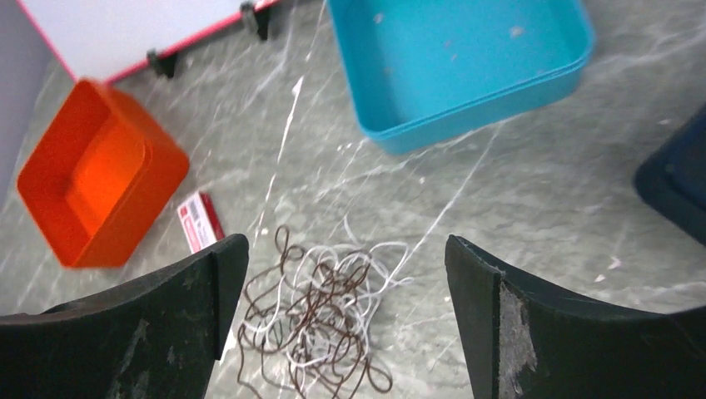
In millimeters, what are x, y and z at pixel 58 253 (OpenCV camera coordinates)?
(-363, 67, 431)

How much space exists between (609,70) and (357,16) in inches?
9.53

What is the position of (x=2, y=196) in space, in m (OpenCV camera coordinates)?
(-0.588, -0.002, 0.589)

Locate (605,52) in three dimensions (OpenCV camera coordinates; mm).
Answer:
(204, -120, 296)

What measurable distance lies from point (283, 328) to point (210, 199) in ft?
0.57

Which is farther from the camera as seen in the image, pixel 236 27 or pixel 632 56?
pixel 236 27

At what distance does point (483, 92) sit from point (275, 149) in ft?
0.73

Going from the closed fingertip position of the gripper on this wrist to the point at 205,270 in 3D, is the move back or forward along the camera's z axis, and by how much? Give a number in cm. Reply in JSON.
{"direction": "back", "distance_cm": 4.0}

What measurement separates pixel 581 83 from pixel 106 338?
0.35 m

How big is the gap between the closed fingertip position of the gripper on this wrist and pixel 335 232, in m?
0.21

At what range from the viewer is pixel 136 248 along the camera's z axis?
0.46 metres

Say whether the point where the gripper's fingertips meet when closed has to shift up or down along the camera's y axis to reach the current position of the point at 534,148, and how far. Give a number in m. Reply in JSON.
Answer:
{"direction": "up", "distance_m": 0.061}

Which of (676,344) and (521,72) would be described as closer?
(676,344)

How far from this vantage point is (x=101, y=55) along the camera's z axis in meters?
0.48

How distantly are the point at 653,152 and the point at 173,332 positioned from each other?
337mm

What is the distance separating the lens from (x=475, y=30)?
1.105ft

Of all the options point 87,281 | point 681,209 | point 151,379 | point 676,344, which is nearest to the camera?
point 676,344

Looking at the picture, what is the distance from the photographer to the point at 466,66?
0.34m

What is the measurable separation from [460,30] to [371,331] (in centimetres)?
29.6

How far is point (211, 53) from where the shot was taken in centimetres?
46.1

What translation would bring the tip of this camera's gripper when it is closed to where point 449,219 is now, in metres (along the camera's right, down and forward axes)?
(0.087, 0.000, 0.175)

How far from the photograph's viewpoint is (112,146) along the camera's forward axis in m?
0.50

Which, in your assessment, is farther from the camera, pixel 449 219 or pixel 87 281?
pixel 87 281

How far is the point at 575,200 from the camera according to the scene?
290mm

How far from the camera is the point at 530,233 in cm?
29.8

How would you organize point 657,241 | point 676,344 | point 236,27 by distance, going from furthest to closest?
point 236,27 → point 657,241 → point 676,344

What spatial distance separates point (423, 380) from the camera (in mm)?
312
